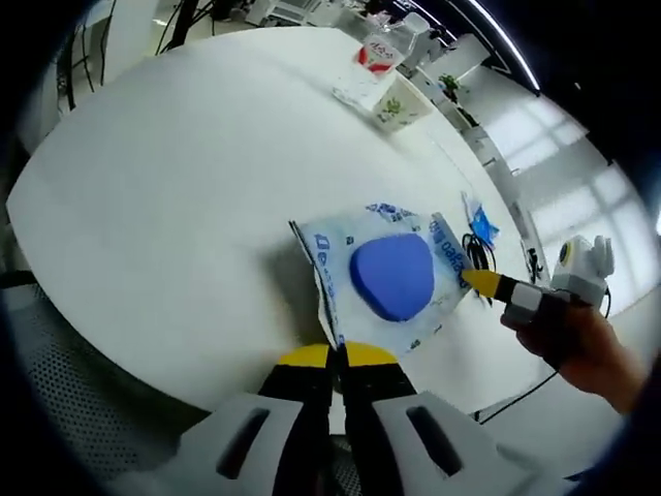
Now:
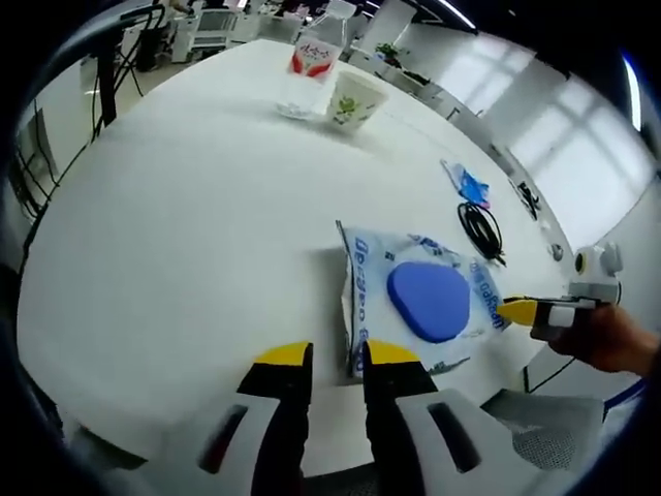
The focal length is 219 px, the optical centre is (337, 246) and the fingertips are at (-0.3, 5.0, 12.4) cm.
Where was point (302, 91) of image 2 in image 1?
[359, 81]
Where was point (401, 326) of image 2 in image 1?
[366, 311]
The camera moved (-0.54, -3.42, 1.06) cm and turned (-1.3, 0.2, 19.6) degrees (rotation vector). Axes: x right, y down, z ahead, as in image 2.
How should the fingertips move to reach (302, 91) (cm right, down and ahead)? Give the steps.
In image 1: (359, 81)
Lens distortion: too large to triangulate
Estimated depth ~ 22.1 cm
Right of the camera ~ -4.5 cm
Down from the camera ~ -19.4 cm
From the fingertips = (right, down, depth) - fingertips = (-4.5, -19.4, 22.1) - (-0.3, 5.0, 12.4) = (-4.2, -24.4, 9.7) cm
Would closing now pinch that exact spot? no
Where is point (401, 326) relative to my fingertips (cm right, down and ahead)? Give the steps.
In image 1: (366, 311)
Lens distortion: too large to triangulate
Estimated depth ~ 15.3 cm
Right of the camera ~ 4.8 cm
Down from the camera ~ 6.0 cm
From the fingertips = (right, down, depth) - fingertips = (4.8, 6.0, 15.3) - (-0.3, 5.0, 12.4) = (5.1, 1.0, 2.9) cm
Would closing now pinch that exact spot? no
